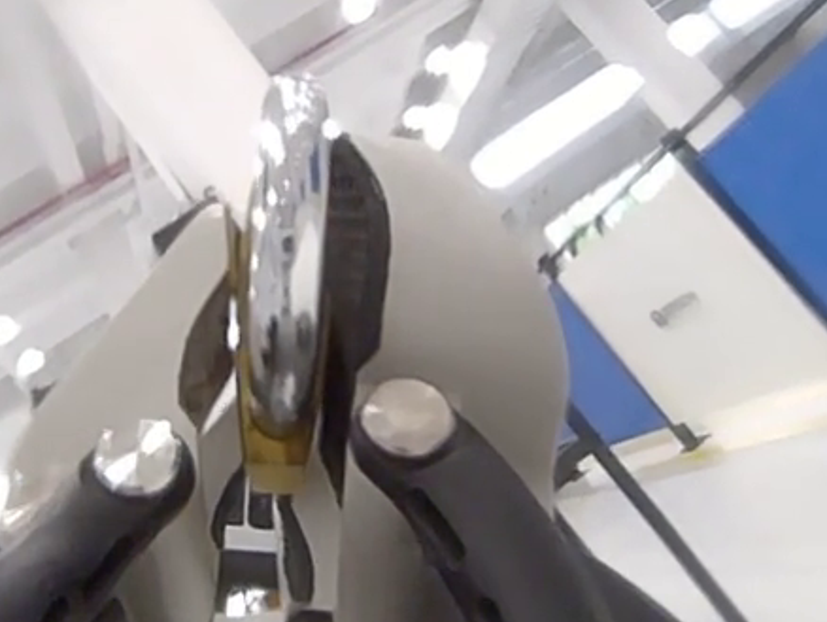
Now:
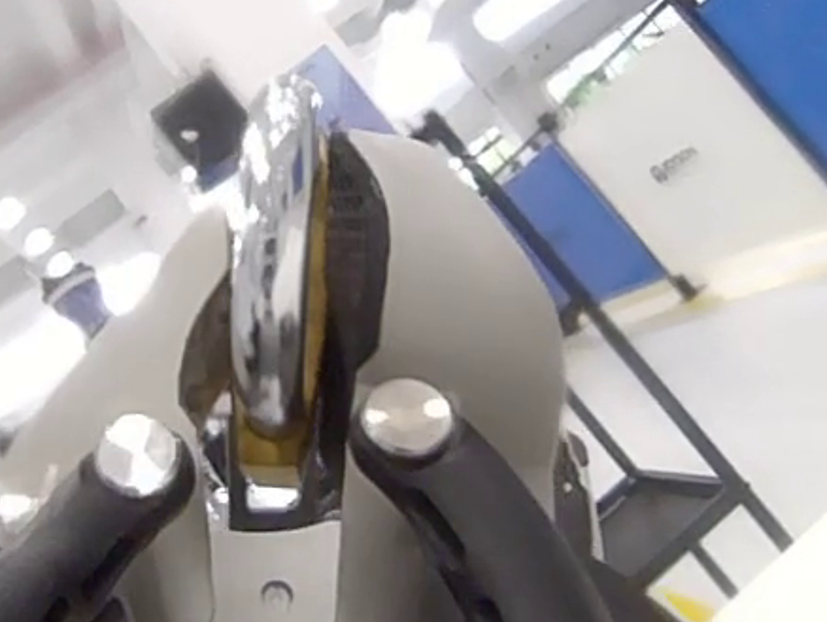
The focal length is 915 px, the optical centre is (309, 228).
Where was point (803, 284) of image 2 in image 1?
[809, 436]
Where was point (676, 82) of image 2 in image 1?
[676, 227]
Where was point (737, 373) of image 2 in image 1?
[743, 528]
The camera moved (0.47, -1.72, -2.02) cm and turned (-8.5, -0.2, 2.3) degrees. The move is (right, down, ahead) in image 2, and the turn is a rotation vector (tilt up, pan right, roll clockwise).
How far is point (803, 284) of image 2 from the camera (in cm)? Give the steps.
In image 1: (809, 436)
Lens distortion: too large to triangulate
Depth ~ 340.4 cm
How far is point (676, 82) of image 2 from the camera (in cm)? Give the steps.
In image 1: (676, 227)
Lens distortion: small
Corrected for the turn = (676, 227) rotated by (8.5, 0.2, -2.3) degrees = (681, 75)
Shift in y = 75 - 82 = -7 px, too small to triangulate
Depth ~ 341.9 cm
